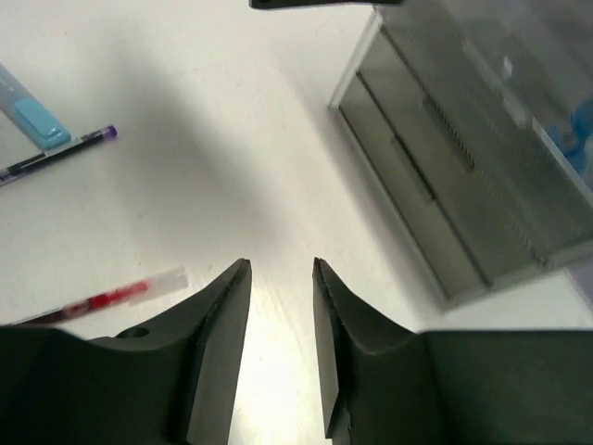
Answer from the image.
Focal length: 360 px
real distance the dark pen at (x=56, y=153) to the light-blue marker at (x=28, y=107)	1.8 in
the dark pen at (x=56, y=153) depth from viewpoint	11.4 in
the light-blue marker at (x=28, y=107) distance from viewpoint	11.5 in
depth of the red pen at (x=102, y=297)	10.1 in
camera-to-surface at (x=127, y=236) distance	11.2 in
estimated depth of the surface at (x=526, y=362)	1.3 in
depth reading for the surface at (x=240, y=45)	16.3 in
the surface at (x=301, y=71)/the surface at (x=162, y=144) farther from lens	the surface at (x=301, y=71)
